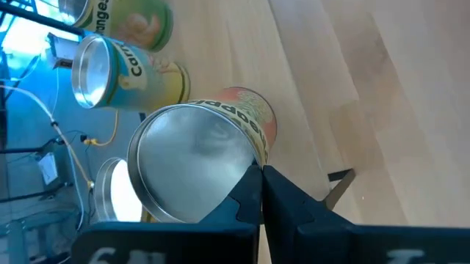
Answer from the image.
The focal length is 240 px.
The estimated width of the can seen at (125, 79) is 2.5 in.
